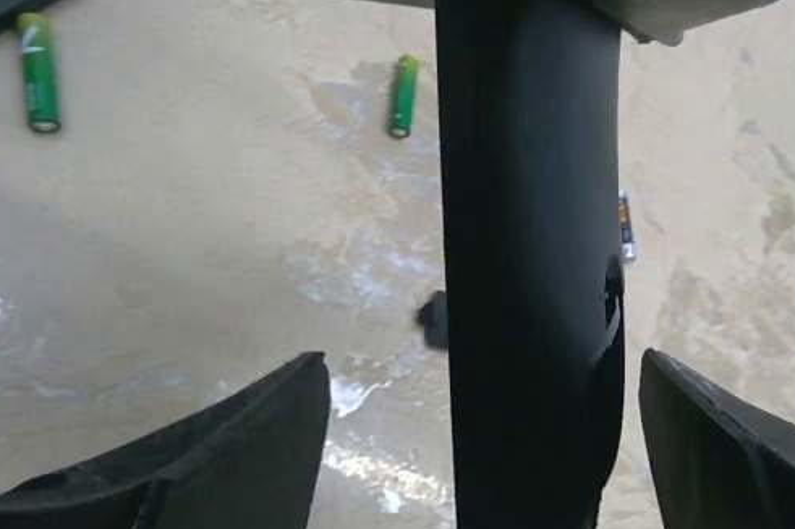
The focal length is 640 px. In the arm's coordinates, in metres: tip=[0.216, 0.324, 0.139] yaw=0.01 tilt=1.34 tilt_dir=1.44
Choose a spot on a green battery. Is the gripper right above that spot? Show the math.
Green battery: at (31, 25)
Spot straight below the gripper: (320, 448)
Offset right in the picture ≈ -0.128 m
Offset up in the picture ≈ 0.133 m
Picture right, in the arm's axes = (cos(yaw), sin(yaw)) = (cos(0.01), sin(0.01)) = (1.000, 0.010)
Picture up, in the arm's axes = (-sin(yaw), cos(yaw)) = (-0.010, 1.000)
Move = offset right × picture right + offset up × picture up = -0.128 × (1.000, 0.010) + 0.133 × (-0.010, 1.000) = (-0.129, 0.132) m
Goal = tip + move = (0.216, 0.324) + (-0.129, 0.132) = (0.087, 0.456) m
Length of the move = √((-0.129)² + 0.132²) = 0.185 m
Lined up (within 0.02 m)? 0.185 ≥ 0.02, so no
